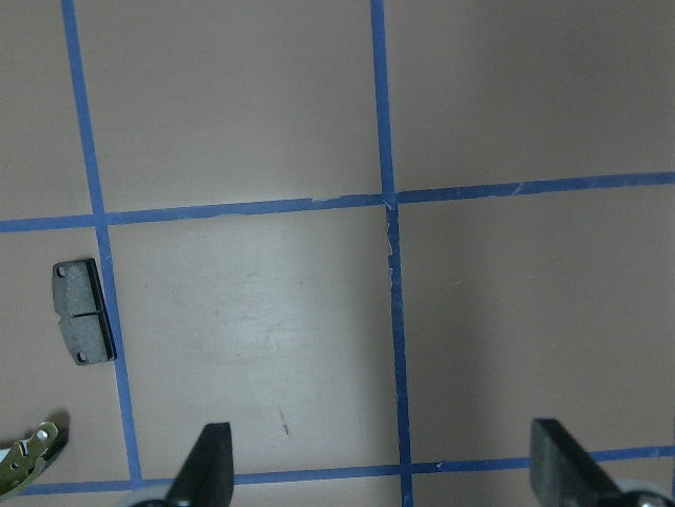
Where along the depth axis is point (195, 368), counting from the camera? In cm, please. 42.4
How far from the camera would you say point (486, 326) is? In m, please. 0.415
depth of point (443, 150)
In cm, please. 39.4
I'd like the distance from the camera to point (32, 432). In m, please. 0.434
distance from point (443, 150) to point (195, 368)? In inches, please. 11.0
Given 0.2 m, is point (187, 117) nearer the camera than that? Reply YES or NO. NO
